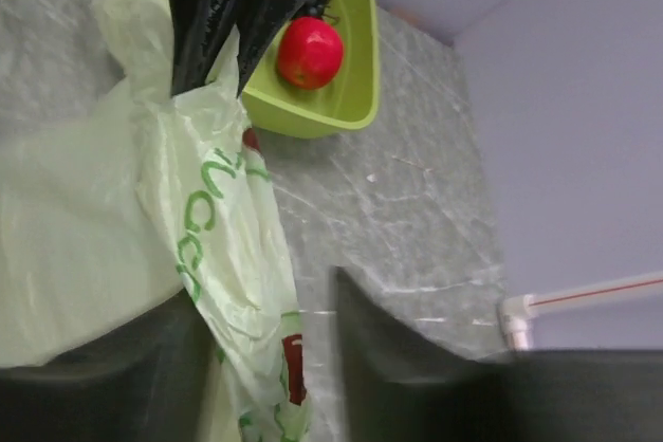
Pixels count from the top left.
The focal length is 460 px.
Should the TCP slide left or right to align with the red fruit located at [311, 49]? Right.
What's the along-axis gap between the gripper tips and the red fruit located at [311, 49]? ~39.5 centimeters.
